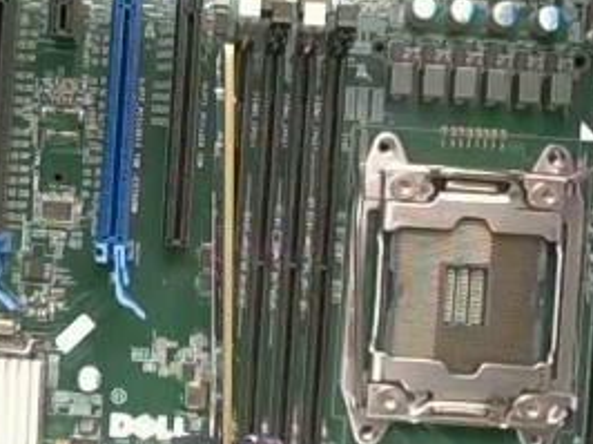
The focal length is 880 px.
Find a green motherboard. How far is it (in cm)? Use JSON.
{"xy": [460, 5], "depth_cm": 28.1}
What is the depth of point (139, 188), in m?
0.29
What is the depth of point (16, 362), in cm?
28.3
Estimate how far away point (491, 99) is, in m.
0.28
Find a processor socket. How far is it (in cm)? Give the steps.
Position in the image: (464, 255)
Endpoints: (457, 422), (473, 170)
Span in the image = sqrt((473 - 457)^2 + (422 - 170)^2) = 253 px
Actual span ≈ 8.2 cm
Depth = focal length * actual span / span in the image = 880 * 8.2 / 253 = 28.5 cm
